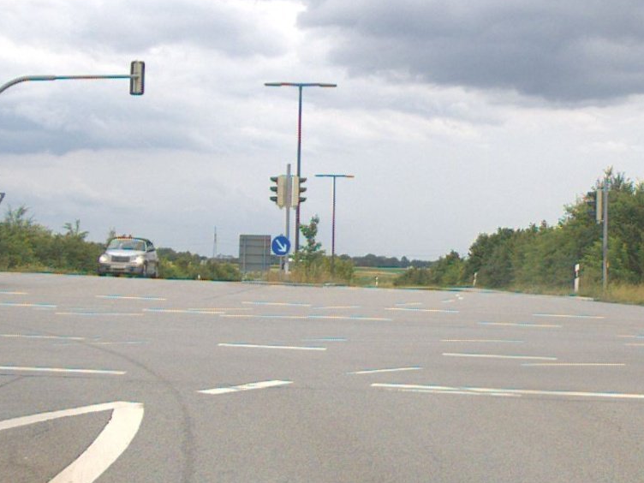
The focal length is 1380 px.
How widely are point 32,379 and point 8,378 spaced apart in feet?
0.79

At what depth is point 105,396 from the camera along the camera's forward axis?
12556 mm

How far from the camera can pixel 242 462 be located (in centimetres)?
924

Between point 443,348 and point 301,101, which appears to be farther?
point 301,101

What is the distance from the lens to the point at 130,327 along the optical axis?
20518mm

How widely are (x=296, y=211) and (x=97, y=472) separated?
132 ft

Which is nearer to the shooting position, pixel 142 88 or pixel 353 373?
pixel 353 373

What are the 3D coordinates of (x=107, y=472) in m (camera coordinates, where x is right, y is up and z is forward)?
(-1.36, -1.39, 8.83)

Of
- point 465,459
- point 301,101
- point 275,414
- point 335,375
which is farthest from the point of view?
point 301,101

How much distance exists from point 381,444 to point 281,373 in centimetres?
455

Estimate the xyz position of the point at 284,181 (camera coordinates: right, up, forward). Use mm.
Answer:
(-1180, 1809, 44102)

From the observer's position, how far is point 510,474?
910 centimetres

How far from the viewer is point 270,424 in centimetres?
1099

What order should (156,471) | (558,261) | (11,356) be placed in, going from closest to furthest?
(156,471)
(11,356)
(558,261)

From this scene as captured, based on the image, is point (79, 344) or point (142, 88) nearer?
point (79, 344)

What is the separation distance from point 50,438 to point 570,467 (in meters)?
3.69

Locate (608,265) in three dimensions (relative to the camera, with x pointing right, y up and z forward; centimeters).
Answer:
(908, -71, 4347)

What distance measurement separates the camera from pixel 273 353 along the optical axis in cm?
1722

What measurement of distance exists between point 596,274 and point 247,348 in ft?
107

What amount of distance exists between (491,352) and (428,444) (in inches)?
319

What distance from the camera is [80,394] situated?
12.4 m

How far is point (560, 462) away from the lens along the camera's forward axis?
9751 mm

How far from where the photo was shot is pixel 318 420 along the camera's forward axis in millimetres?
11372
